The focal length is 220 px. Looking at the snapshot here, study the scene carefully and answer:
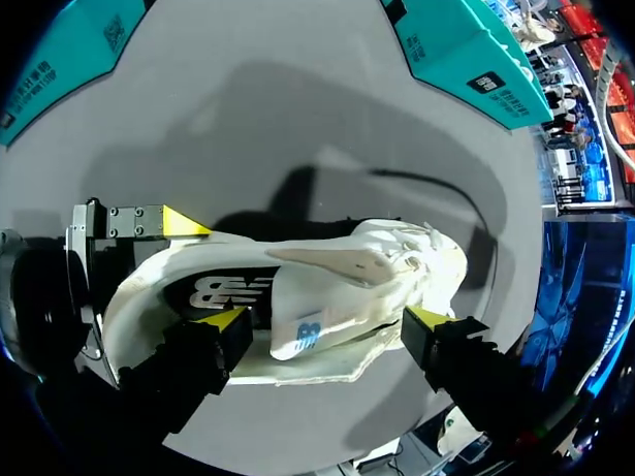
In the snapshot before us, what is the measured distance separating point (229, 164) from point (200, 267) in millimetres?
105

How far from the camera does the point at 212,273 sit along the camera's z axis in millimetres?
127

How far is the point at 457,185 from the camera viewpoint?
255 mm

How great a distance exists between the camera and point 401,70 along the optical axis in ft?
0.724

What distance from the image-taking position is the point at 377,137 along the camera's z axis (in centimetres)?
21.1

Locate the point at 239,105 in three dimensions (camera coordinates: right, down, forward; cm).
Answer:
(-7.4, -12.1, 16.7)

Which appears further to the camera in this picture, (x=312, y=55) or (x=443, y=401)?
(x=443, y=401)

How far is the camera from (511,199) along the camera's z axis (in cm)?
32.2

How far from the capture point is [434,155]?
0.238m

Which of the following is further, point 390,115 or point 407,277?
point 390,115

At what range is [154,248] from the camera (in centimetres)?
15.1

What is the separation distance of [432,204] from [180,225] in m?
0.258

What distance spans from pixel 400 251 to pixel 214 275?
0.120m

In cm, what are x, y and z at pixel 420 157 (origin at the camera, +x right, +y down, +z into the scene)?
(12.4, -9.7, 23.1)

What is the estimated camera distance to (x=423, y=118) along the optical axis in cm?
23.3

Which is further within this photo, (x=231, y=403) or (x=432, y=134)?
(x=432, y=134)

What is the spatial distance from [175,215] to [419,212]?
0.239 meters
